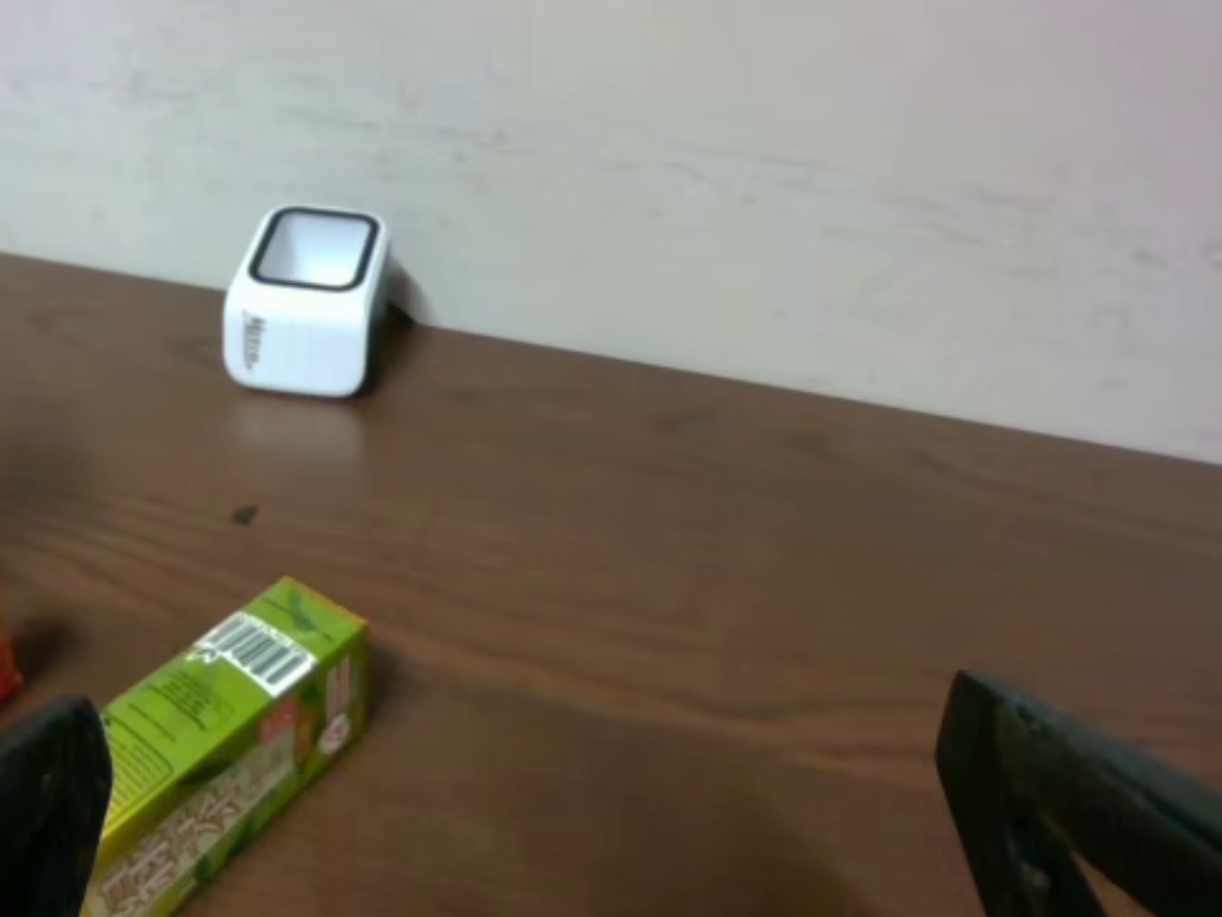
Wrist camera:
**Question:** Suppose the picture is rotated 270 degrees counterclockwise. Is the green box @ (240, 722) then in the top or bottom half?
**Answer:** Top.

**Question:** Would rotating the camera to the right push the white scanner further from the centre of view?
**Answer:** Yes.

